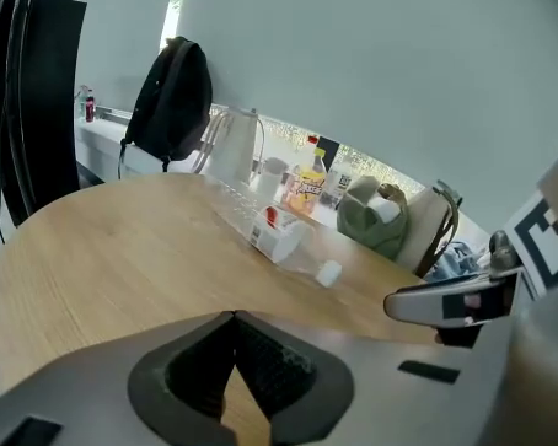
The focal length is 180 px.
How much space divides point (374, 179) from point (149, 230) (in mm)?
641

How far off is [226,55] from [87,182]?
115.5 centimetres

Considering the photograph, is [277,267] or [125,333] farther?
[277,267]

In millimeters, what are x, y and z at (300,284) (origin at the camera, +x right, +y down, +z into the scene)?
(29, 79, 239)

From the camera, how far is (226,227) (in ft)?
0.911

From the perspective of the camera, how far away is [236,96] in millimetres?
625

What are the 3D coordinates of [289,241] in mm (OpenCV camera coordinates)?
(13, 22, 227)

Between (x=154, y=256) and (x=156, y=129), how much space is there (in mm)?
581

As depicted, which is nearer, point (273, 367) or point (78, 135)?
point (273, 367)

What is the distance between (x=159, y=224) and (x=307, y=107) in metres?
0.595

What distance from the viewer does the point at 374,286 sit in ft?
0.978

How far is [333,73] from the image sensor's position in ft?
1.686

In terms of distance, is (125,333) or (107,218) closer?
(125,333)

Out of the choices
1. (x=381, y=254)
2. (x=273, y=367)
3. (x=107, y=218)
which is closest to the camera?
(x=273, y=367)

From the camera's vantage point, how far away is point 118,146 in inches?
23.87

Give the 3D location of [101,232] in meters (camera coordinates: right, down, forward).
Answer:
(-0.215, 0.012, 0.162)

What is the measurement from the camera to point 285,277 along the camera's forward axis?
24.0cm

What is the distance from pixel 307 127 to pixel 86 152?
129.0 cm

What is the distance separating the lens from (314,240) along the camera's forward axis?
0.352 metres

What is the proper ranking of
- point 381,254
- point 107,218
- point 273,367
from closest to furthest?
point 273,367, point 107,218, point 381,254

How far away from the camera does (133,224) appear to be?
0.199m

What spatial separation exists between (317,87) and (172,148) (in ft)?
1.755

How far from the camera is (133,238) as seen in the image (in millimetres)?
181
